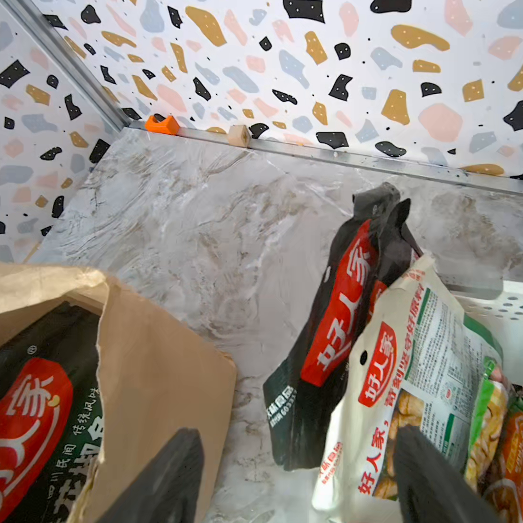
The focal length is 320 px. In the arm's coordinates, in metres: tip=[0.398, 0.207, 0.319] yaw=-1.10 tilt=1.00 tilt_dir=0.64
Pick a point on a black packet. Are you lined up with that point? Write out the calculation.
Black packet: at (53, 350)
Spot straight below the gripper: (368, 453)
Offset right in the picture ≈ -0.220 m
Offset up in the picture ≈ 0.060 m
Picture right, in the arm's axes = (cos(yaw), sin(yaw)) = (cos(-1.10), sin(-1.10)) = (0.454, -0.891)
Picture up, in the arm's axes = (-sin(yaw), cos(yaw)) = (0.891, 0.454)
Move = offset right · picture right + offset up · picture up = -0.220 · (0.454, -0.891) + 0.060 · (0.891, 0.454) = (-0.046, 0.223) m
Goal = tip + move = (0.398, 0.207) + (-0.046, 0.223) = (0.352, 0.430) m
Length of the move = √((-0.046)² + 0.223²) = 0.228 m
Lined up (within 0.02 m)? 0.228 ≥ 0.02, so no
